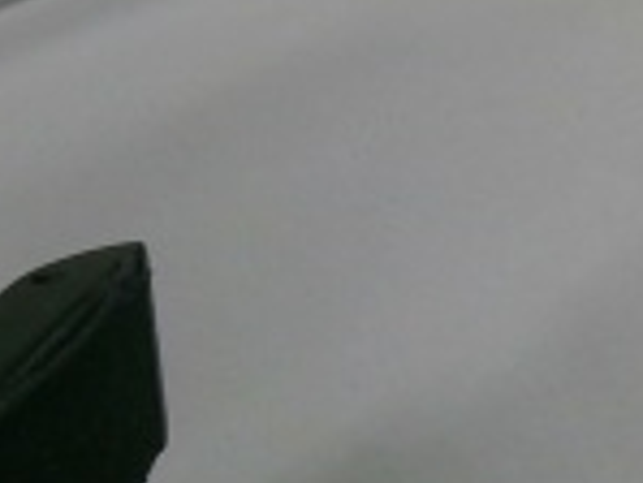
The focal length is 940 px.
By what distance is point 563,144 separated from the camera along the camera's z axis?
174 millimetres

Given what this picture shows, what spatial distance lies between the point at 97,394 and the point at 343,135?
101mm

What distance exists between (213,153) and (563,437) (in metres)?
0.080

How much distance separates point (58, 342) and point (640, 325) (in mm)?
105

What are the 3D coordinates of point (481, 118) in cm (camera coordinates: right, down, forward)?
(3.1, -2.4, 17.8)

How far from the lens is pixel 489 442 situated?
0.464ft

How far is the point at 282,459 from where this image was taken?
14.1 cm

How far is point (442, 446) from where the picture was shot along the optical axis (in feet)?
0.463

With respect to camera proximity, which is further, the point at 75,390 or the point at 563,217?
the point at 563,217

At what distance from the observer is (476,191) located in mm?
168

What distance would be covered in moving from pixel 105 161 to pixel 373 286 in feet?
0.176

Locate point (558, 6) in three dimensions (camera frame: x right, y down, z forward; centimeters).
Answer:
(5.1, -5.0, 19.5)

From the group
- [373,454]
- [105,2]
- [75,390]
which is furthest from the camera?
[105,2]

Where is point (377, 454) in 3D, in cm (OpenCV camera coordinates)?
(0.9, 3.2, 14.1)

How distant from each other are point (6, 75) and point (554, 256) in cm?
10.7

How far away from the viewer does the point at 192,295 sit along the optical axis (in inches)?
6.19

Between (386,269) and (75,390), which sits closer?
(75,390)

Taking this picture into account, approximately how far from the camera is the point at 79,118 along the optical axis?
7.04 inches

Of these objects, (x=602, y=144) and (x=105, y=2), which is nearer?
(x=602, y=144)

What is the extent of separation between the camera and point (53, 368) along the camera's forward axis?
76 mm

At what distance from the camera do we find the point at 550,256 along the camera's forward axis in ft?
0.524

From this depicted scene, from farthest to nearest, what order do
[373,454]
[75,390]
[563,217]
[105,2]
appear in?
[105,2] > [563,217] > [373,454] > [75,390]

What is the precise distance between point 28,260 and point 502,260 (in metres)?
0.079
